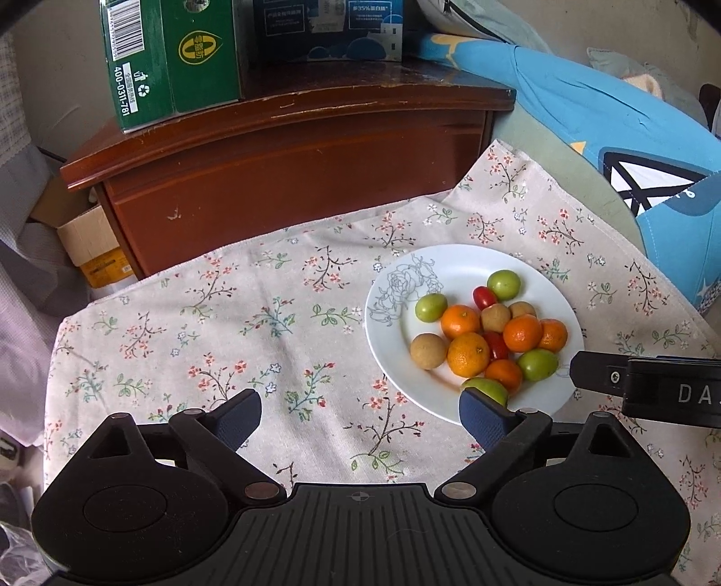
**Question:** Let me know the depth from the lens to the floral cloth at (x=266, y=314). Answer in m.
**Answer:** Looks like 0.303 m.

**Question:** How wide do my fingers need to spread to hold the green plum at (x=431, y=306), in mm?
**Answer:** Around 30 mm across.

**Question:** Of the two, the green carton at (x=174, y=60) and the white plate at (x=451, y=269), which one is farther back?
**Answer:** The white plate is more distant.

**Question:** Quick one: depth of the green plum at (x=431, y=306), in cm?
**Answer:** Around 28.1 cm.

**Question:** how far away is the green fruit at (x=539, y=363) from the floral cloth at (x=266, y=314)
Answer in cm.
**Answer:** Estimated: 24.1 cm.

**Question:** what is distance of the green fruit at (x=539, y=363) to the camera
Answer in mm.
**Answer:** Approximately 238 mm.

